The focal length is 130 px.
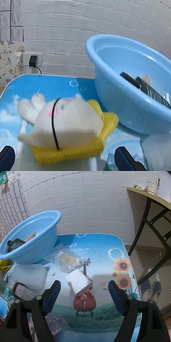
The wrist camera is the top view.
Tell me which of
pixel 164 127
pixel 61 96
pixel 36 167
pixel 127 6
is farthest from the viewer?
pixel 127 6

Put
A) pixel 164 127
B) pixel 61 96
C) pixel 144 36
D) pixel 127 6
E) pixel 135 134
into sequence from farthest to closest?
1. pixel 144 36
2. pixel 127 6
3. pixel 61 96
4. pixel 135 134
5. pixel 164 127

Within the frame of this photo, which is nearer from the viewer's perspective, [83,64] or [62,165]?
[62,165]

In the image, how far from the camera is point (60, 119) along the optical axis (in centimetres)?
12.6

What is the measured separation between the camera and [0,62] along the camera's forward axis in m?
0.698

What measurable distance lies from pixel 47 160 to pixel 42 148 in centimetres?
1.5

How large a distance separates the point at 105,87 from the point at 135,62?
0.172 meters

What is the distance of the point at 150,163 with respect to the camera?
156mm

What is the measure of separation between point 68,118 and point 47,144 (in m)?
0.034

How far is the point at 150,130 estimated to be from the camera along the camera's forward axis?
0.592ft

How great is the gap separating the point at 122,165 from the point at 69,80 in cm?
21.4

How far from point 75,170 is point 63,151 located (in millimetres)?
54

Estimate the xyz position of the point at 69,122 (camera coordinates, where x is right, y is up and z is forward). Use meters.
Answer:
(-0.015, -0.037, 0.124)

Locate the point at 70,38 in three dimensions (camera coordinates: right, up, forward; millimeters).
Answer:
(-73, 255, 679)

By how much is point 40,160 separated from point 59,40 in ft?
2.168

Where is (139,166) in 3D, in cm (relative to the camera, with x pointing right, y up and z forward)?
(4.1, -5.3, 7.4)

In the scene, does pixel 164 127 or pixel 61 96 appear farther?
pixel 61 96

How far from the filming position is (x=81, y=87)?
0.887 feet

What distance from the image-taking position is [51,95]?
0.767ft

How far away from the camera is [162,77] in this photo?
0.301 meters

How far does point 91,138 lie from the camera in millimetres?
120

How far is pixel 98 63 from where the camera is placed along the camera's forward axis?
162 mm

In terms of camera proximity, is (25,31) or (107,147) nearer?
(107,147)
